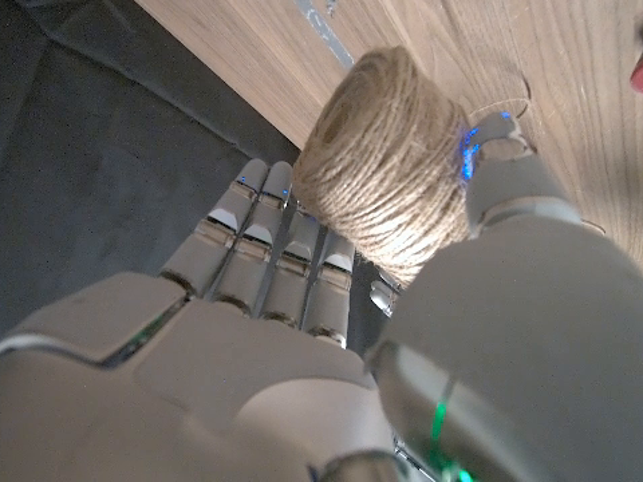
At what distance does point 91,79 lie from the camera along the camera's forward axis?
40.0cm

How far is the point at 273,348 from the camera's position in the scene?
0.066 m

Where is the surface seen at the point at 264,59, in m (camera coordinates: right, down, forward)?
(-0.079, -0.228, 0.408)

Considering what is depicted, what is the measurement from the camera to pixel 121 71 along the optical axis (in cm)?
41.8

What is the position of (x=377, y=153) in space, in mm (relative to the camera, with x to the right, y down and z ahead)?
(18, -27, 104)

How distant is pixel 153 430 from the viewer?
4.6cm

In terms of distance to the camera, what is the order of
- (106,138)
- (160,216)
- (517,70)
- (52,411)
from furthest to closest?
(160,216) → (106,138) → (517,70) → (52,411)

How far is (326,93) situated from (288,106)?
10.1 centimetres

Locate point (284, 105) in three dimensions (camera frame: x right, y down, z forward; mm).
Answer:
(-64, -210, 501)

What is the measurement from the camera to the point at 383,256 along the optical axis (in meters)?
0.121

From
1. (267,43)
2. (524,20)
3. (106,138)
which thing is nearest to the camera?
(524,20)

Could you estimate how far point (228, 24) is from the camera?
37.4 cm

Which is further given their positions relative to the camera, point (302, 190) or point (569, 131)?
point (569, 131)

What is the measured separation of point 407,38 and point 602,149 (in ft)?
0.707

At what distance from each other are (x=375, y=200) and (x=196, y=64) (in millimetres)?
500

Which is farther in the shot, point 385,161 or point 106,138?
point 106,138

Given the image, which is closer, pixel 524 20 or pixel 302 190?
pixel 302 190

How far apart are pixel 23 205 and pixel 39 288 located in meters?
0.113

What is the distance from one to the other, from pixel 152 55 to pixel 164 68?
0.021m

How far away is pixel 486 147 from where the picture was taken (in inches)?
3.89

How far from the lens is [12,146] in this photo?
36.1 centimetres

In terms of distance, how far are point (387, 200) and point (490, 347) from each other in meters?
0.069

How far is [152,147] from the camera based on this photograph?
459mm
